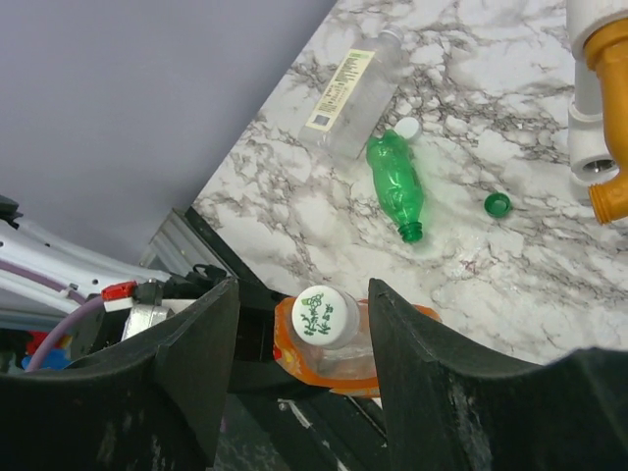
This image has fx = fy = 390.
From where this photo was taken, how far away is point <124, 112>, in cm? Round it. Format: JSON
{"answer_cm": 66}
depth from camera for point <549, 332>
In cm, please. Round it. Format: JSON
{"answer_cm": 42}
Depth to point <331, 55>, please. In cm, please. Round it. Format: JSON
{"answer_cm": 72}
